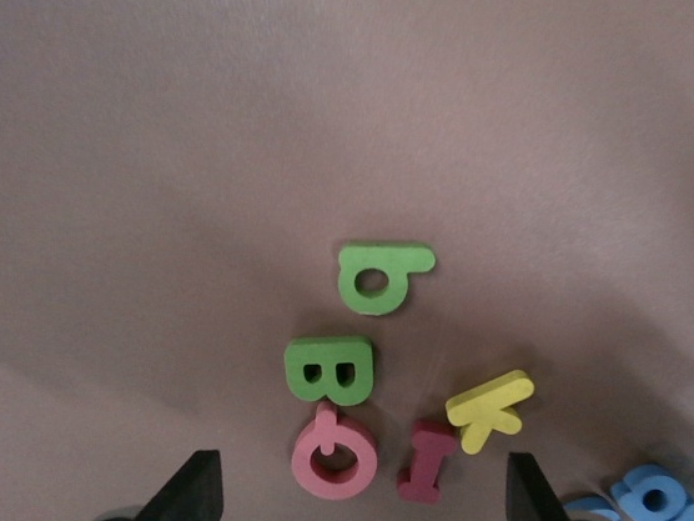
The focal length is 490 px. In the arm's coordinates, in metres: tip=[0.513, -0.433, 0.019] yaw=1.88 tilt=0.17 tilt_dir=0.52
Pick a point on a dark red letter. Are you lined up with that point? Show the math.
Dark red letter: pixel (426, 460)
Where the gripper would land: (365, 449)
Offset right in the picture ≈ 0.023 m
Offset up in the picture ≈ -0.005 m
Picture right, in the arm's axes = (cos(yaw), sin(yaw)) = (cos(1.88), sin(1.88)) = (-0.304, 0.953)
Picture up, in the arm's axes = (-sin(yaw), cos(yaw)) = (-0.953, -0.304)
Move = offset right * picture right + offset up * picture up = 0.023 * (-0.304, 0.953) + (-0.005) * (-0.953, -0.304) = (-0.002, 0.023) m
Goal = tip + move = (0.513, -0.433) + (-0.002, 0.023) = (0.511, -0.410) m
Length of the move = sqrt((-0.002)^2 + 0.023^2) = 0.023 m
Lined up (within 0.02 m)? 0.023 >= 0.02, so no
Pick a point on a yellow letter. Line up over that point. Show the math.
Yellow letter: pixel (488, 411)
Where the gripper would land: (365, 449)
Offset right in the picture ≈ 0.047 m
Offset up in the picture ≈ 0.015 m
Picture right, in the arm's axes = (cos(yaw), sin(yaw)) = (cos(1.88), sin(1.88)) = (-0.304, 0.953)
Picture up, in the arm's axes = (-sin(yaw), cos(yaw)) = (-0.953, -0.304)
Move = offset right * picture right + offset up * picture up = 0.047 * (-0.304, 0.953) + 0.015 * (-0.953, -0.304) = (-0.029, 0.040) m
Goal = tip + move = (0.513, -0.433) + (-0.029, 0.040) = (0.484, -0.393) m
Length of the move = sqrt((-0.029)^2 + 0.040^2) = 0.049 m
Lined up before the move (within 0.02 m)? 0.049 >= 0.02, so no
